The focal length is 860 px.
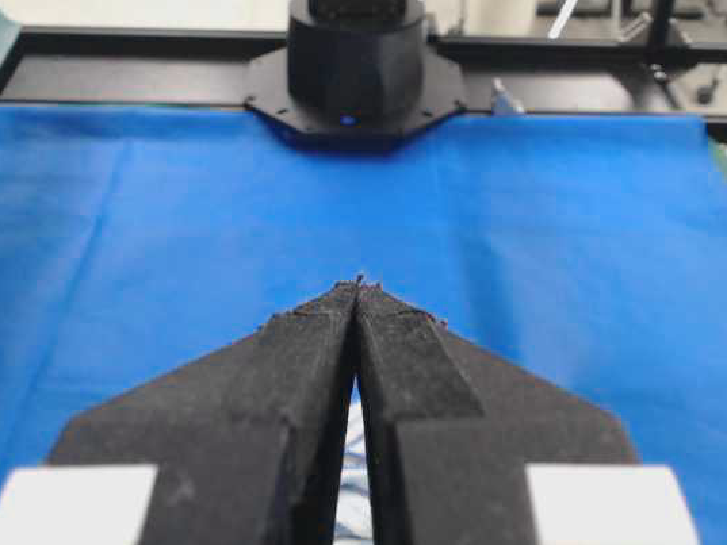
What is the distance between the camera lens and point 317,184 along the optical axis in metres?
0.73

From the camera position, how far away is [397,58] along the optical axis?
2.498 ft

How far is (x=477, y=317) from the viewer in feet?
2.00

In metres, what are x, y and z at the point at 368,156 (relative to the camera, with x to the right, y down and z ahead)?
(0.005, -0.103, 0.764)

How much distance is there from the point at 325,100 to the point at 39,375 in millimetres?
365

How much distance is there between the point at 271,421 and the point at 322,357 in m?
0.03

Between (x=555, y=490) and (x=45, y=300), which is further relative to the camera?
(x=45, y=300)

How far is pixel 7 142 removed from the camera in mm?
769

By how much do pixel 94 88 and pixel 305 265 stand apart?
351mm

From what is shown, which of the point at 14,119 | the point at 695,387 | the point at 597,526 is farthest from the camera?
the point at 14,119

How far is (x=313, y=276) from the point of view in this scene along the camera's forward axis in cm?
63.9

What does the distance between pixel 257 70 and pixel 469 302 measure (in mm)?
361

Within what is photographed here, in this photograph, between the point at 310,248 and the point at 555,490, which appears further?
the point at 310,248

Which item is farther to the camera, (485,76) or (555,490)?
(485,76)

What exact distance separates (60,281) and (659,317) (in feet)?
1.43

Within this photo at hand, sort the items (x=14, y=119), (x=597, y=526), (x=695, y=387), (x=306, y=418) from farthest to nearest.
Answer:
(x=14, y=119), (x=695, y=387), (x=306, y=418), (x=597, y=526)

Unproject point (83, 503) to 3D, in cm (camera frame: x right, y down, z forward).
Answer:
(-2.5, 2.1, 7.7)

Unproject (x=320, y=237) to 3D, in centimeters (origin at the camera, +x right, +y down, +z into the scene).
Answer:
(-3.4, -2.8, 67.6)

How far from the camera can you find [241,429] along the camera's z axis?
0.09 metres

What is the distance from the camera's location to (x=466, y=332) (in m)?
0.60

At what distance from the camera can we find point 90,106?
796 millimetres

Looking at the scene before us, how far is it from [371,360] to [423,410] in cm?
2.7

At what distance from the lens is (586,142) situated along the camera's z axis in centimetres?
79.3
